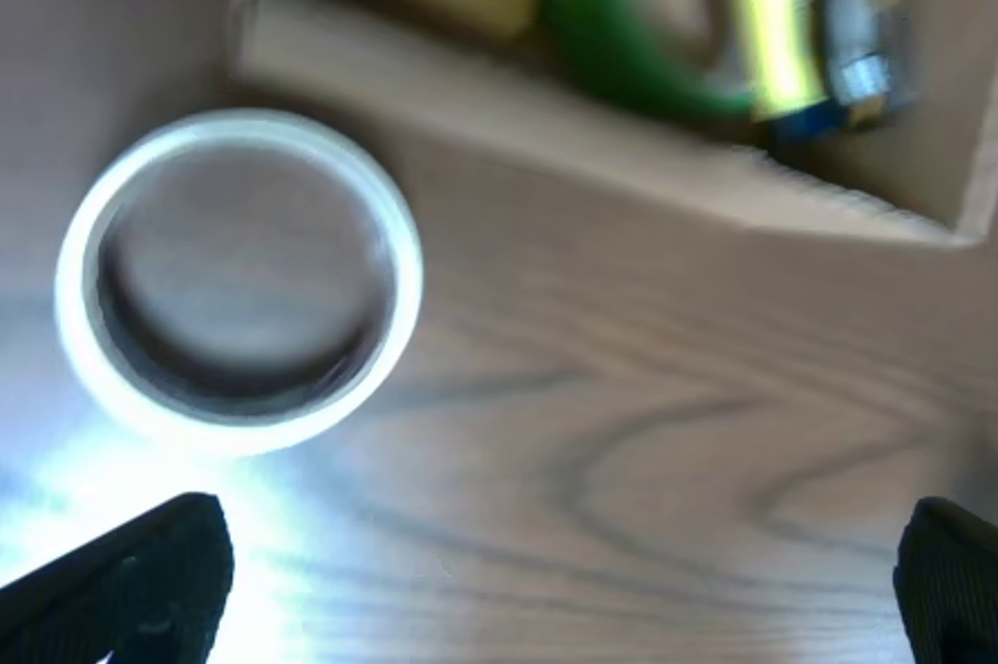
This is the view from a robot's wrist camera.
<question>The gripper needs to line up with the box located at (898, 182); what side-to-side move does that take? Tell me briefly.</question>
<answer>Estimate: 0.10 m to the right.</answer>
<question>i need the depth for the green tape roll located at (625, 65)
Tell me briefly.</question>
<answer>Maybe 0.22 m.</answer>
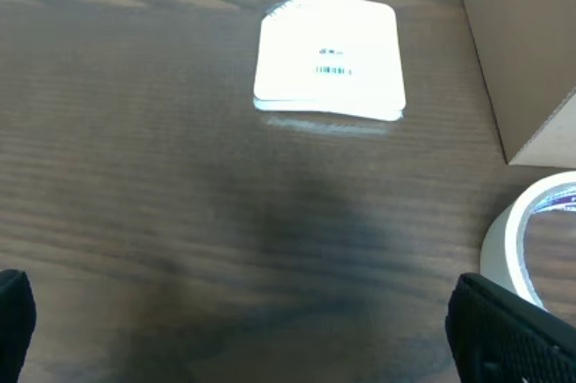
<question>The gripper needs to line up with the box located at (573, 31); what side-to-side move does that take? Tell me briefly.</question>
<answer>Estimate: 0.13 m to the right.</answer>
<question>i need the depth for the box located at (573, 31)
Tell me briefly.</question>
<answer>Maybe 0.18 m.</answer>
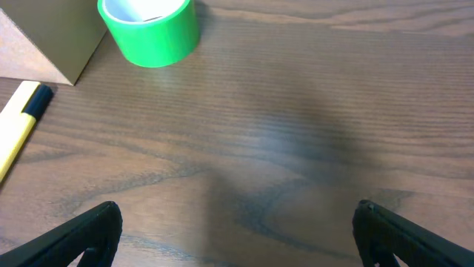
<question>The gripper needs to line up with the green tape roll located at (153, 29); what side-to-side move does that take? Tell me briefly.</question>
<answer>Estimate: 0.07 m to the left.</answer>
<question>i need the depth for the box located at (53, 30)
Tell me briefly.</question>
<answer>Maybe 0.20 m.</answer>
